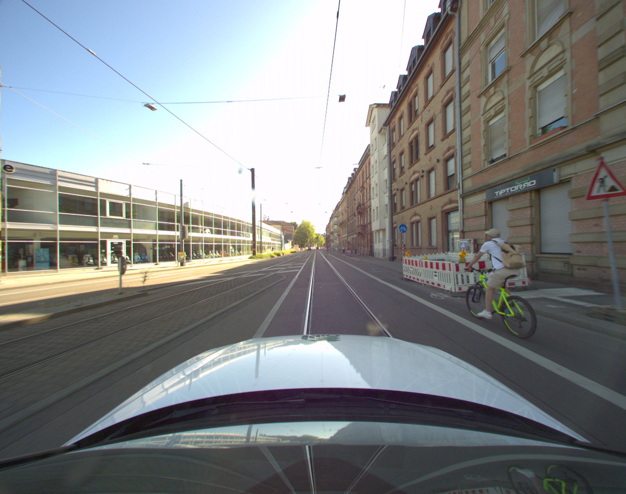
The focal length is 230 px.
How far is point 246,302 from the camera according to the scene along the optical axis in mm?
6335

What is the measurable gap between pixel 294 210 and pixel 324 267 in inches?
1333

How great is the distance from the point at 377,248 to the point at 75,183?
29.3 metres

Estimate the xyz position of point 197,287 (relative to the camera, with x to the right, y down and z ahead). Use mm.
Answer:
(-4551, 1579, 8895)

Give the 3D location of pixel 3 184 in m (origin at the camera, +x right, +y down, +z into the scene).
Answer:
(-19.10, -3.67, 14.23)

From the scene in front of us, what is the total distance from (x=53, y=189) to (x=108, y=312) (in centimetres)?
1838

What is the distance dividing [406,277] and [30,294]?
15.3m

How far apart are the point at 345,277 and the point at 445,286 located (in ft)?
14.6

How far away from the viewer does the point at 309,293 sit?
7603 millimetres

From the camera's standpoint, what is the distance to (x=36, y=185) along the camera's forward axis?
16.3 metres

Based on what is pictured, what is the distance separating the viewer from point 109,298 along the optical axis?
677 centimetres

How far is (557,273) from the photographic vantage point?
7.86m

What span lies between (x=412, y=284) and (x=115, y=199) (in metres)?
24.9

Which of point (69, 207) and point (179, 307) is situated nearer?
point (179, 307)

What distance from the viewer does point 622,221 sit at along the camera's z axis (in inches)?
235

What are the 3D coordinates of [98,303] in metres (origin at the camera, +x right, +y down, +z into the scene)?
(-5.97, 1.57, 6.40)

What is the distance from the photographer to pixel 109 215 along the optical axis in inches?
894

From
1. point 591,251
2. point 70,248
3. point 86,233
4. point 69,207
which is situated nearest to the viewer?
point 591,251

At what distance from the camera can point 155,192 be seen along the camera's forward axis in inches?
884

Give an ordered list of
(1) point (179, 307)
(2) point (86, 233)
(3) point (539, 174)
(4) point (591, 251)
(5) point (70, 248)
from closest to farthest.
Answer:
1. (1) point (179, 307)
2. (4) point (591, 251)
3. (3) point (539, 174)
4. (2) point (86, 233)
5. (5) point (70, 248)

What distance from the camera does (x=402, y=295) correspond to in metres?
7.17

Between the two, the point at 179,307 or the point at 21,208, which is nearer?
the point at 179,307

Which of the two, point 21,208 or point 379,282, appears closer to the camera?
point 379,282
